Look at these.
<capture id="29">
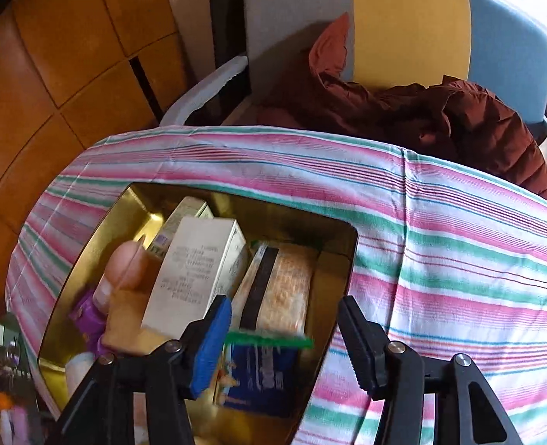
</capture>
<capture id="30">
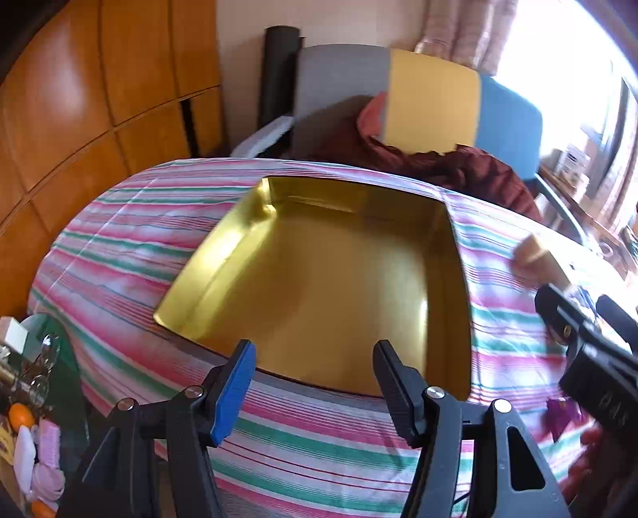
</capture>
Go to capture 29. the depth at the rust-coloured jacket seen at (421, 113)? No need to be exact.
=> 41 cm
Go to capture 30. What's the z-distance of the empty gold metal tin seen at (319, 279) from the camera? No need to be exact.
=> 28 cm
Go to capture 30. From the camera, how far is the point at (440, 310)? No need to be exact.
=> 24 cm
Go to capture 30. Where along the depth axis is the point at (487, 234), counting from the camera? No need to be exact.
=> 35 cm
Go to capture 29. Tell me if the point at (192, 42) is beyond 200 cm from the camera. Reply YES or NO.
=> NO
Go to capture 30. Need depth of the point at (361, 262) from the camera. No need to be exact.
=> 30 cm
